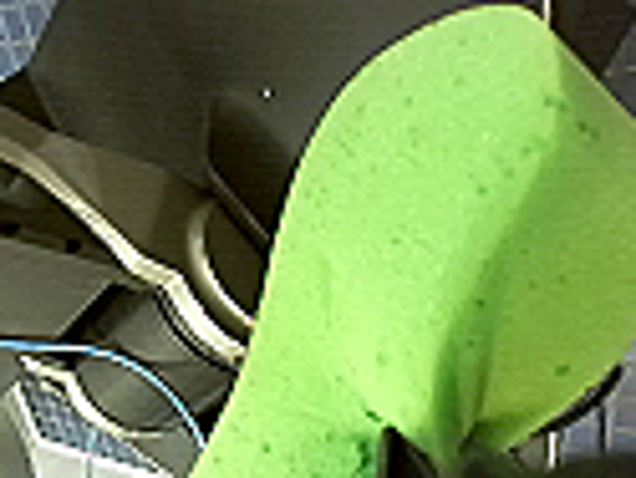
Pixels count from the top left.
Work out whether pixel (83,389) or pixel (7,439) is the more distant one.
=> Pixel (7,439).
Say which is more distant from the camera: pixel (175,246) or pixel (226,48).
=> My answer is pixel (226,48).
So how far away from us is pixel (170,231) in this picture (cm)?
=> That's 26.3 centimeters.
